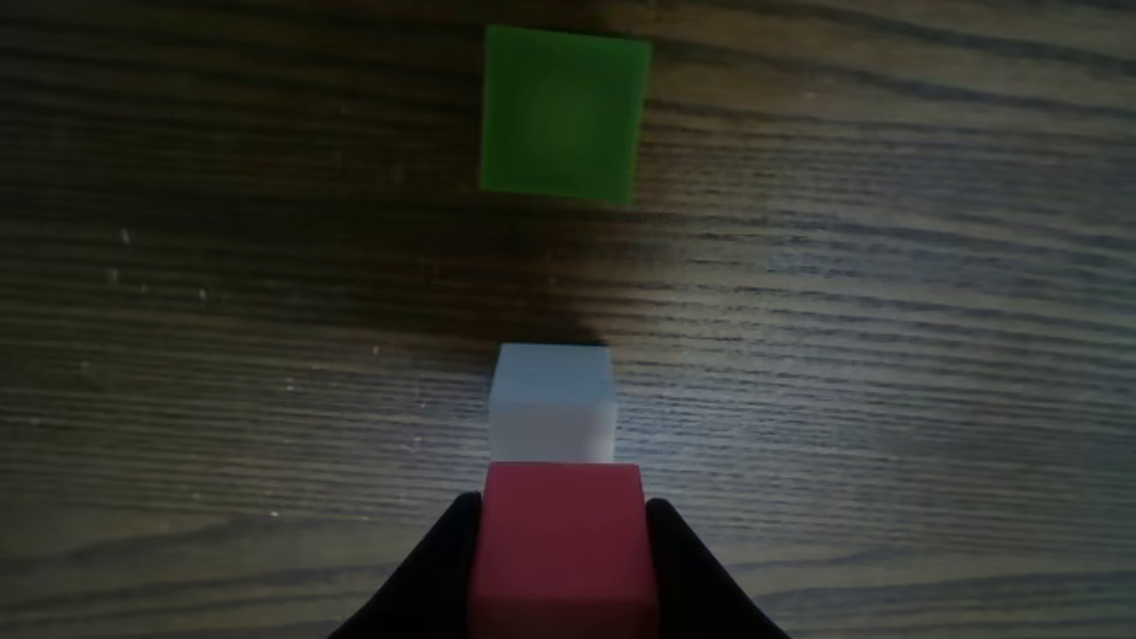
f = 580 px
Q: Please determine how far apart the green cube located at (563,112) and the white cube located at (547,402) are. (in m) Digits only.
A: 0.055
